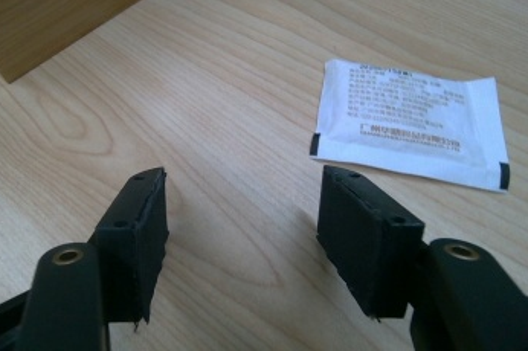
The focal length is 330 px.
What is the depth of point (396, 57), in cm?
14.8
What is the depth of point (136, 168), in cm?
12.1
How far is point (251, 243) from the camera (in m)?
0.107
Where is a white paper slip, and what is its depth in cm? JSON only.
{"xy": [408, 122], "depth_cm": 12.3}
